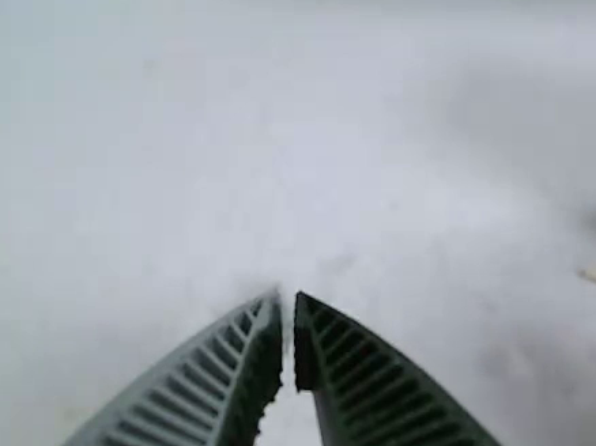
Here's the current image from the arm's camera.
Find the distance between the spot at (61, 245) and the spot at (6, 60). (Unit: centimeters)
I'd say 15.7 cm.
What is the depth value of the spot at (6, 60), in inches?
14.5 in.
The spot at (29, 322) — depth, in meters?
Close to 0.255 m.
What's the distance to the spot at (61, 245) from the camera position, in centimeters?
About 27.8 cm from the camera.
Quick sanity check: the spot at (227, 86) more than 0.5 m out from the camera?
no
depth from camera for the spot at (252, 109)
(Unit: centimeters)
Approximately 32.2 cm.
